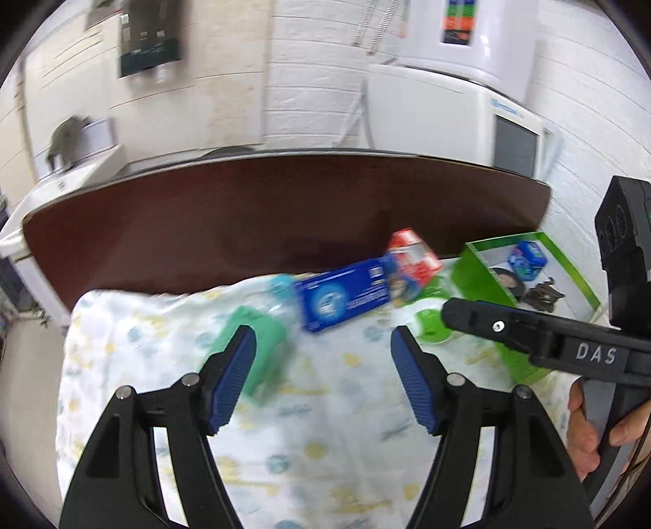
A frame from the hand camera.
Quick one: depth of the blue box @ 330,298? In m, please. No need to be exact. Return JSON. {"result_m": 0.24}
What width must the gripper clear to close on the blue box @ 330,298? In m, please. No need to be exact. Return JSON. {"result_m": 0.05}
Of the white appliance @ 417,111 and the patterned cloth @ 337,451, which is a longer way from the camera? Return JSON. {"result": "white appliance"}
